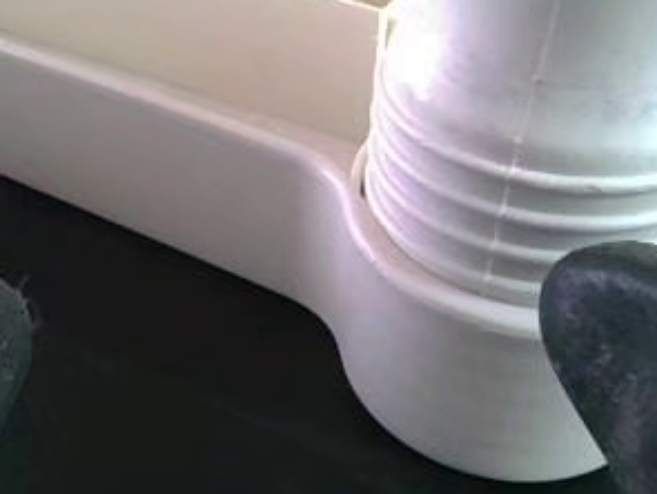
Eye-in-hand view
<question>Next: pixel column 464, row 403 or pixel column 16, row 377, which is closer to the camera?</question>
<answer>Pixel column 16, row 377, it seems.</answer>
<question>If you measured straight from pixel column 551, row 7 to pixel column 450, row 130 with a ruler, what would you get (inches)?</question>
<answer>It's about 0.8 in.</answer>
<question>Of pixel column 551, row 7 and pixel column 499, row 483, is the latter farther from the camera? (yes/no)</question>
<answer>Yes</answer>
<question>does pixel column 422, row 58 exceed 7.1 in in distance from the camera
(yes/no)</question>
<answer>No</answer>
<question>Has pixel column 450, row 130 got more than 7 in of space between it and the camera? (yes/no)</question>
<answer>No</answer>
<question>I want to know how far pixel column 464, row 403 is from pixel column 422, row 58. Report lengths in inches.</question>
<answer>Approximately 2.1 in.</answer>
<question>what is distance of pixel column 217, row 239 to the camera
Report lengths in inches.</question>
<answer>It's 7.2 in away.</answer>
